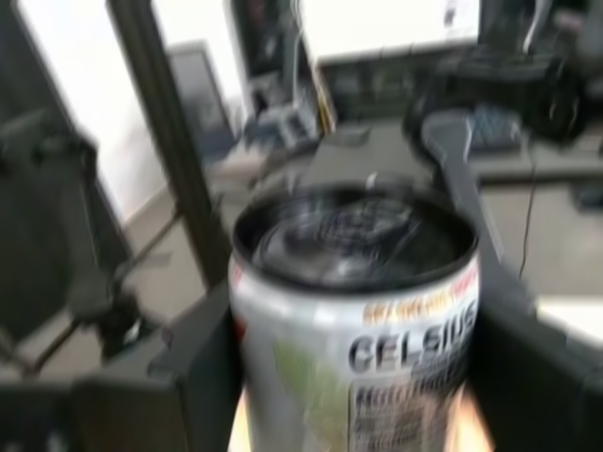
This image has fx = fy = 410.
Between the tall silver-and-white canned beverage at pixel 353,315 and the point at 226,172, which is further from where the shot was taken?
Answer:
point at 226,172
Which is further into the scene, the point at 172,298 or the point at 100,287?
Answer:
point at 172,298
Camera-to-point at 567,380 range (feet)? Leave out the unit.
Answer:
0.2
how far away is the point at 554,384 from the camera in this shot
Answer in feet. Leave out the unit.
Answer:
0.2
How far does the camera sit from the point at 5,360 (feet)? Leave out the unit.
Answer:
6.4
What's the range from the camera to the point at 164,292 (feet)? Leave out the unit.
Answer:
7.7
